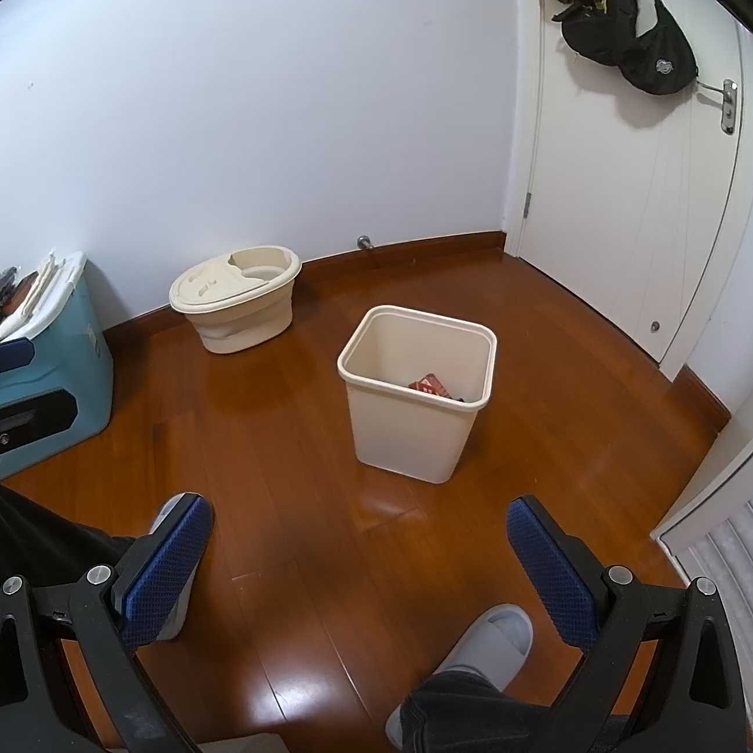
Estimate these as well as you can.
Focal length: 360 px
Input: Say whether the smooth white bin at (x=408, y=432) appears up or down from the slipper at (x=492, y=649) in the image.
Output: Up
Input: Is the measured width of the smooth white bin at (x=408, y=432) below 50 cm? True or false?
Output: True
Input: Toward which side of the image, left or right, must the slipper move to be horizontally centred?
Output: Left
